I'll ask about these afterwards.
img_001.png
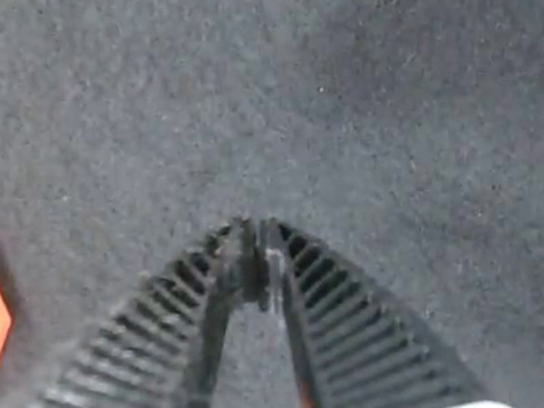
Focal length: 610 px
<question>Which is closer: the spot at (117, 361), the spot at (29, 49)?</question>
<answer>The spot at (117, 361).</answer>
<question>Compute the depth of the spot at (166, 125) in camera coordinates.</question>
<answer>16.3 cm.</answer>
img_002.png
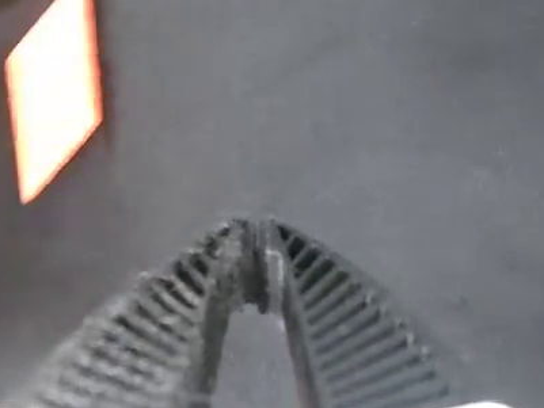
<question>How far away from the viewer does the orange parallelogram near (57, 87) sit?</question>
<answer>20.0 cm.</answer>
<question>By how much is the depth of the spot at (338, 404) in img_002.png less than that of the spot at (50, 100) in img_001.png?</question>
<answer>8.0 cm.</answer>
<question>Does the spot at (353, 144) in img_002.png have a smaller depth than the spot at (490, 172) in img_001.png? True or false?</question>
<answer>False.</answer>
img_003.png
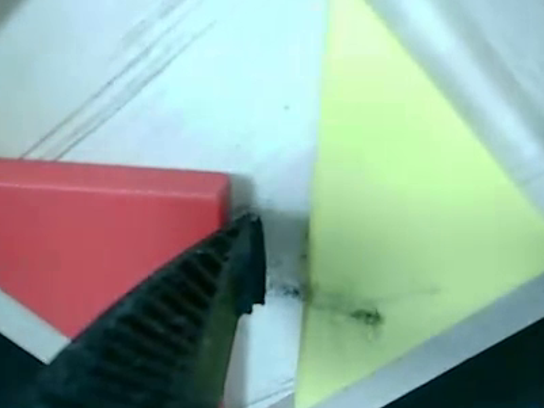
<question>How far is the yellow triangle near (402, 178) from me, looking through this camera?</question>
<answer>12.6 cm.</answer>
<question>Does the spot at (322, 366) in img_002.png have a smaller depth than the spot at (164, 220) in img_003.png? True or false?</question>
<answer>True.</answer>
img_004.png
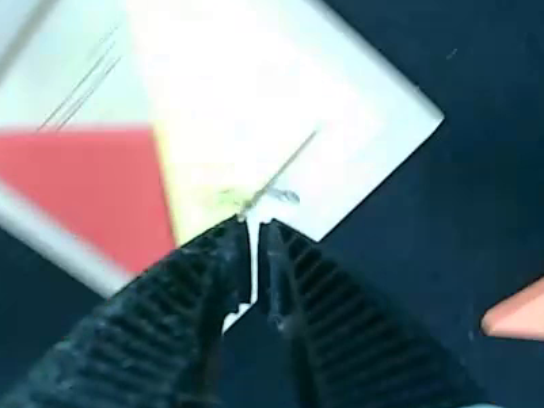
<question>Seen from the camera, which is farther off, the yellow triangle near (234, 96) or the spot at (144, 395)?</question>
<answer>The yellow triangle near (234, 96).</answer>
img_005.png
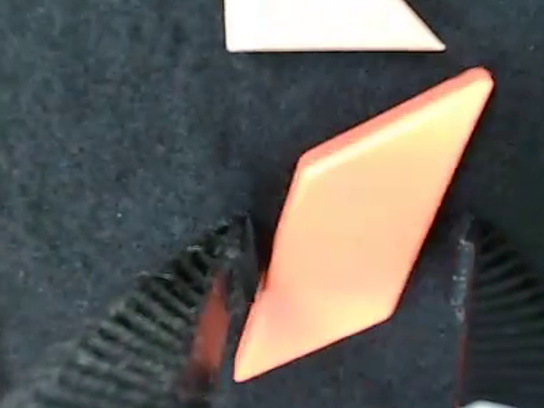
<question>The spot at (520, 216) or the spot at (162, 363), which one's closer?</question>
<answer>The spot at (162, 363).</answer>
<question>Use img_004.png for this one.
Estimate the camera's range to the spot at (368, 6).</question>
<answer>18.1 cm.</answer>
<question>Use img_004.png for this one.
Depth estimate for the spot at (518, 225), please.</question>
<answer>21.2 cm.</answer>
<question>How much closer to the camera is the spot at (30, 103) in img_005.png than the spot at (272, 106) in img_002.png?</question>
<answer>9.2 cm.</answer>
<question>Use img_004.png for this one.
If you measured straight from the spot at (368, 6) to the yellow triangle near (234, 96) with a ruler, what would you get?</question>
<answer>5.0 cm.</answer>
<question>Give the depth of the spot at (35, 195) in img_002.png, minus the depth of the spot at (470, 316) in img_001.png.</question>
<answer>5.2 cm.</answer>
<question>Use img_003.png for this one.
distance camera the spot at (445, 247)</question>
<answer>13.5 cm.</answer>
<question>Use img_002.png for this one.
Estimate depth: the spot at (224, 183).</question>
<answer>21.3 cm.</answer>
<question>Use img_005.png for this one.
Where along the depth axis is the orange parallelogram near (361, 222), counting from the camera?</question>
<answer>11.4 cm.</answer>
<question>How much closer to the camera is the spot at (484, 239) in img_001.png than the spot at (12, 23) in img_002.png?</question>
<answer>4.6 cm.</answer>
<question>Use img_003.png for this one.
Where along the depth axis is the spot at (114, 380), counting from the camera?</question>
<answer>9.2 cm.</answer>
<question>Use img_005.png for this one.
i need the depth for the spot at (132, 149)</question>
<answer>11.8 cm.</answer>
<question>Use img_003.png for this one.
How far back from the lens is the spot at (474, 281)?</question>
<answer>14.0 cm.</answer>
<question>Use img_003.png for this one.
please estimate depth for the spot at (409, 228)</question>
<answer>13.3 cm.</answer>
